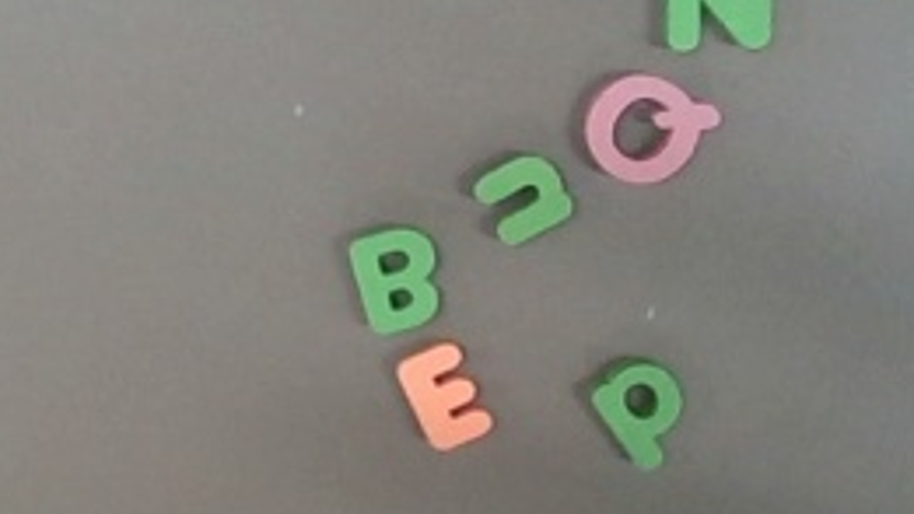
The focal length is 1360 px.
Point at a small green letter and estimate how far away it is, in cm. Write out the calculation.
Position in the image: (390, 260)
Opposite edges: (385, 228), (410, 326)
Span in the image = √((410 − 385)² + (326 − 228)²) = 101 px
True span ≈ 3.2 cm
Depth = focal length × true span ÷ span in the image = 1360 × 3.2 ÷ 101 = 43.1 cm
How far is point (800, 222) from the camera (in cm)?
41.6
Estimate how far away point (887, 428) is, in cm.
42.7
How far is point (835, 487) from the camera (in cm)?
43.3
